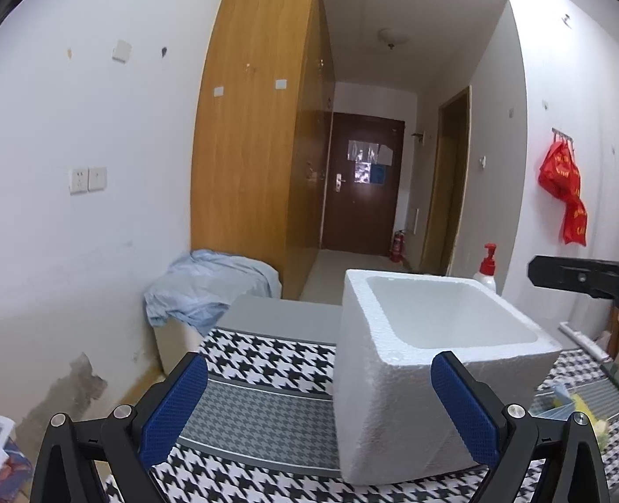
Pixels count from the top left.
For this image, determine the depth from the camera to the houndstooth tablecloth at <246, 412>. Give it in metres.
Depth: 0.27 metres.
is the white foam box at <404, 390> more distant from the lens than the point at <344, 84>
no
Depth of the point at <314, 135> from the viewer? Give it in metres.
Maybe 2.14 metres.
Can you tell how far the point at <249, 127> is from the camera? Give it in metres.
The point at <249, 127> sits about 1.33 metres away.
